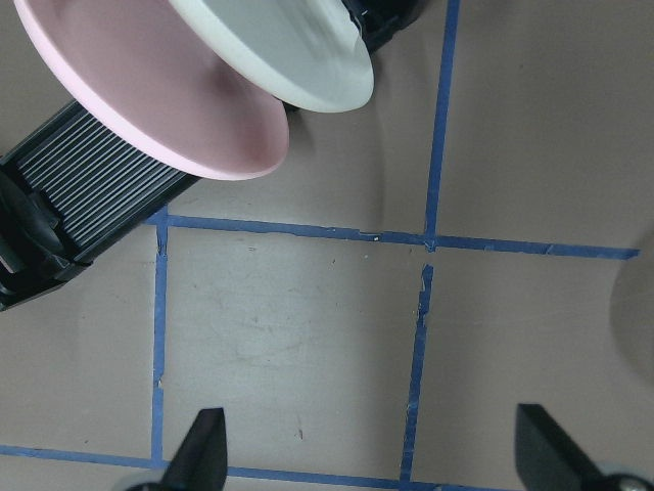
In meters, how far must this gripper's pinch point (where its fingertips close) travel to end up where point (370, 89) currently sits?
0.240

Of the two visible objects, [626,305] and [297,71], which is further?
[626,305]

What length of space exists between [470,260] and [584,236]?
10.0cm

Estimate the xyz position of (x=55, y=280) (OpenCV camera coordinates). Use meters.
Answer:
(-0.236, 0.029, 0.407)

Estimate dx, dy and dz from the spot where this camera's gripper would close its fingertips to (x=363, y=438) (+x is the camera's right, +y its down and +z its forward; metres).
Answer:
(0.019, 0.122, 0.287)

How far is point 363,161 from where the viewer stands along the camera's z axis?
1.347ft

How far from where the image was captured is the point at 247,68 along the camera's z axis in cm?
24.0

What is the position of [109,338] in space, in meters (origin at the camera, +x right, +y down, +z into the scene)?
(-0.204, 0.084, 0.439)

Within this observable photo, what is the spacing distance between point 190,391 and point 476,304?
276 mm

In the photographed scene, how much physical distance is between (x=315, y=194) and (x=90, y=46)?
0.674 feet

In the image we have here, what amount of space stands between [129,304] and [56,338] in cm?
7.8

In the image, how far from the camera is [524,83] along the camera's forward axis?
0.398 m

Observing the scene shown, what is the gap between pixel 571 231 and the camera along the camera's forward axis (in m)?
0.415

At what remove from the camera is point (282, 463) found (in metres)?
0.453

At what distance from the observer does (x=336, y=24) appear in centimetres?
36.7

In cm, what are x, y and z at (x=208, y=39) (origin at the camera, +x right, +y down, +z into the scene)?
(-6.0, -10.3, 23.4)

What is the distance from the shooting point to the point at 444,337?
1.414 feet

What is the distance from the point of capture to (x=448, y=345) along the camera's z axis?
17.01 inches

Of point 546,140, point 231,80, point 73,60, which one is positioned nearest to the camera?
point 73,60

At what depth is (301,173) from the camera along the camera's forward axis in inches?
16.28

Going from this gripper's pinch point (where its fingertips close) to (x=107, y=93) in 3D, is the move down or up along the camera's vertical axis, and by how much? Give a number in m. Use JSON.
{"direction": "up", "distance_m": 0.134}

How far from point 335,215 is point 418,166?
0.083 metres

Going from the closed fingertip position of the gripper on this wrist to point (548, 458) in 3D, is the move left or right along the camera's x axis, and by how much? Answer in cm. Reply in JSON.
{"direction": "right", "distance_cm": 4.4}

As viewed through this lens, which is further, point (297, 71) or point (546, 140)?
point (546, 140)

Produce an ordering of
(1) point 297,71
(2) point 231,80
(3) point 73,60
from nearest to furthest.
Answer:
(3) point 73,60 → (1) point 297,71 → (2) point 231,80

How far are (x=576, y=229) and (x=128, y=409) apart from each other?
17.42 inches

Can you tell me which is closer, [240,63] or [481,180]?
[240,63]
